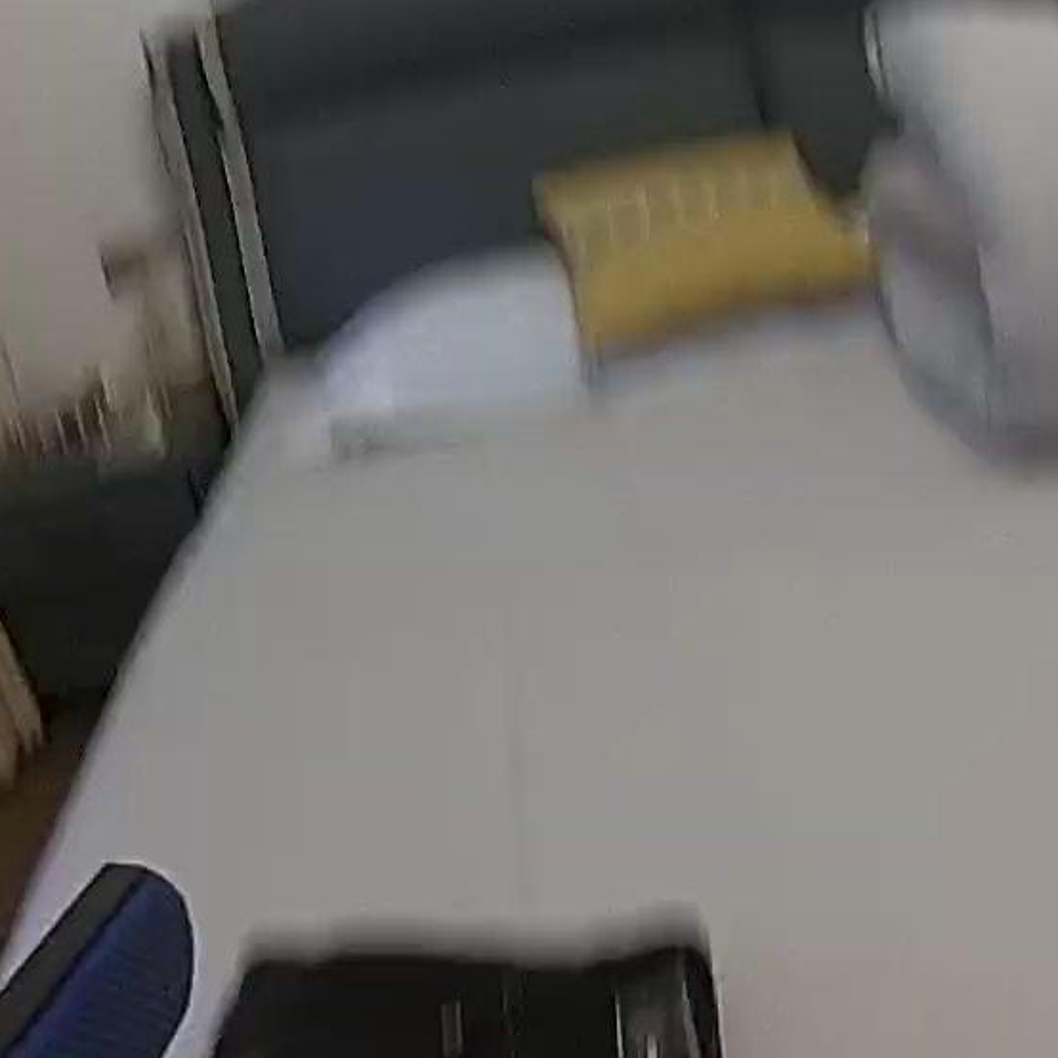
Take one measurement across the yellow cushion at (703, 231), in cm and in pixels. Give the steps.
Physical size ≈ 43.9 cm
Edge pixels: (568, 267), (826, 199)
Size in pixels = √((826 − 568)² + (267 − 199)²) = 267 px
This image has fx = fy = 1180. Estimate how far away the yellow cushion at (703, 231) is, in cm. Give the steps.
Distance from the camera = focal length × physical size ÷ size in pixels = 1180 × 43.9 ÷ 267 = 194.0 cm
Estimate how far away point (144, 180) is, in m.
2.208
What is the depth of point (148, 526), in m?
1.974
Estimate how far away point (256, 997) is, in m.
0.543
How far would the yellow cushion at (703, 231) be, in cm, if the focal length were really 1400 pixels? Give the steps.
Distance from the camera = focal length × physical size ÷ size in pixels = 1400 × 43.9 ÷ 267 = 230.2 cm
